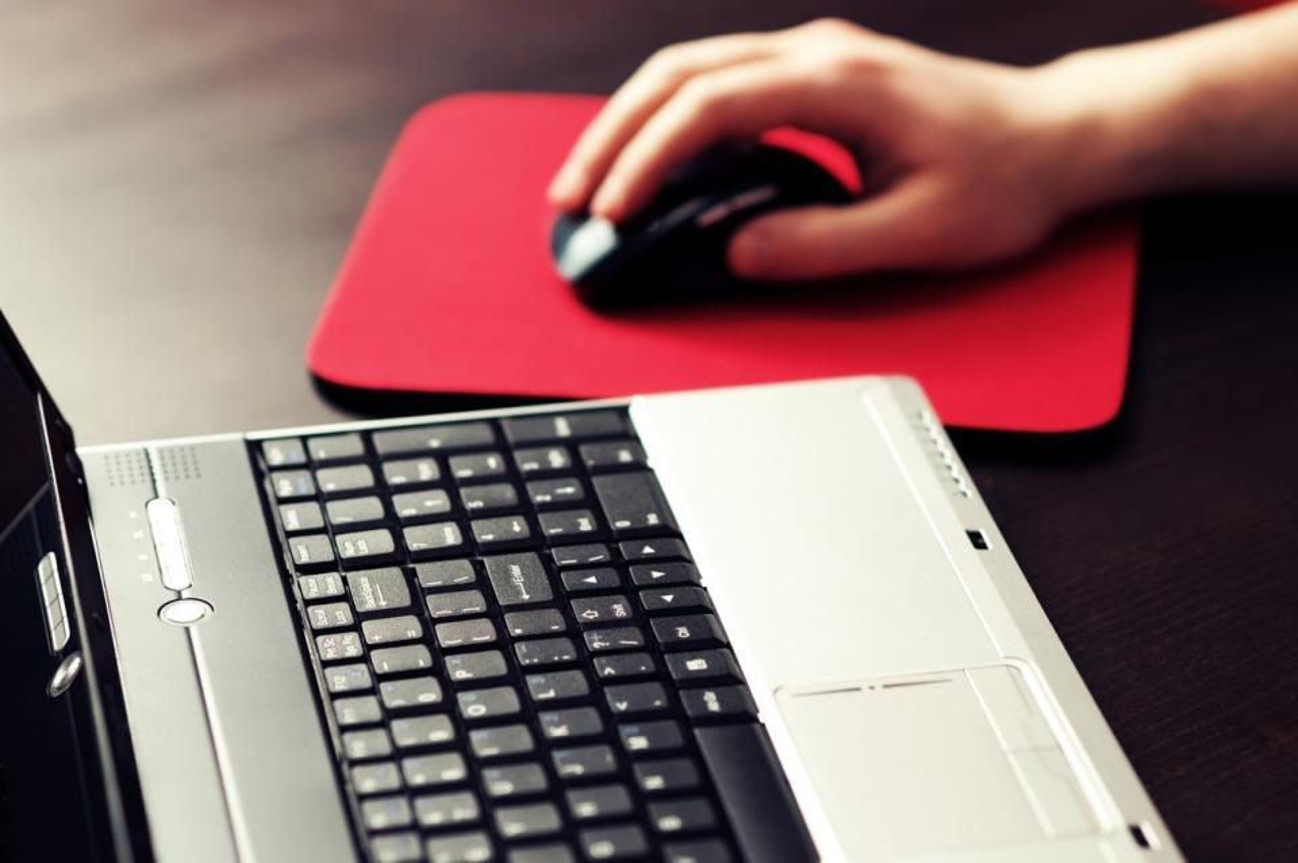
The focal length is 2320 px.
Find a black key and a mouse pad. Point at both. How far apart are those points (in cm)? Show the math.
Black key: at (434, 438), depth: about 64.6 cm
Mouse pad: at (537, 337), depth: about 70.8 cm
Gap in the image plane: about 4.0 cm
Depth gap = 70.8 - 64.6 = 6.2 cm
Distance = sqrt(gap in the image plane^2 + depth gap^2) = sqrt(4.0^2 + 6.2^2) = 7.4 cm
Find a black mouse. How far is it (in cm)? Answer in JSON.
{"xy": [686, 226], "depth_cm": 71.5}
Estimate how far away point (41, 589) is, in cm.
59.1
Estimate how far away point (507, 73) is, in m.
0.829
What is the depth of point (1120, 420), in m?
0.693
